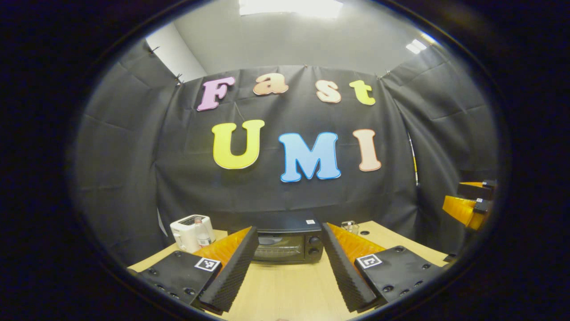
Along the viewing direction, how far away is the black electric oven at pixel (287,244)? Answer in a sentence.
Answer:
The camera is 45.0 cm from the black electric oven at pixel (287,244).
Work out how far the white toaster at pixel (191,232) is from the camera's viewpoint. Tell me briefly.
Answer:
Roughly 47.0 cm from the viewpoint.
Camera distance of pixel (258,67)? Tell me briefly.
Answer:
Roughly 97.8 cm from the viewpoint.
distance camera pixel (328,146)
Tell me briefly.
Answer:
About 85.8 cm.
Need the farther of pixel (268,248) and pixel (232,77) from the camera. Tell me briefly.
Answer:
Pixel (232,77), by depth.
